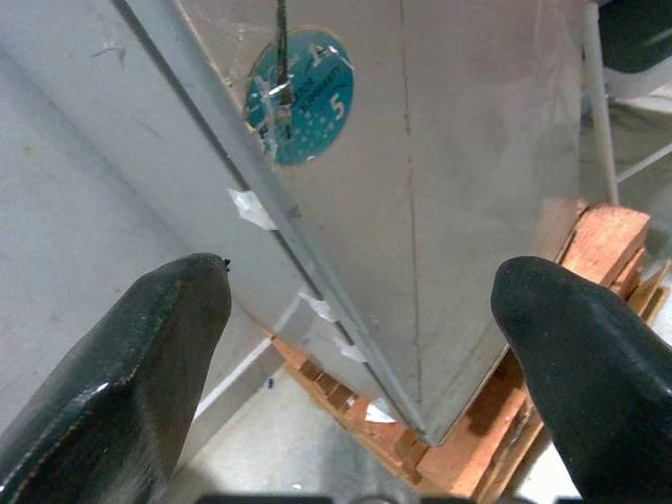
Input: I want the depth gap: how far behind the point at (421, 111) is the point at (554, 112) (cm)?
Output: roughly 18.7 cm
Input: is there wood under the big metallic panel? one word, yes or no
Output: Yes
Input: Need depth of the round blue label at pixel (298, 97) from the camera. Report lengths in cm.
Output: roughly 23.3 cm
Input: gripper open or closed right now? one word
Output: Open
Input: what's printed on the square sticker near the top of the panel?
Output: The sticker is round, with warranty text and numbers.
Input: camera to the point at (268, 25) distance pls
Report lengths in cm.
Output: roughly 20.9 cm
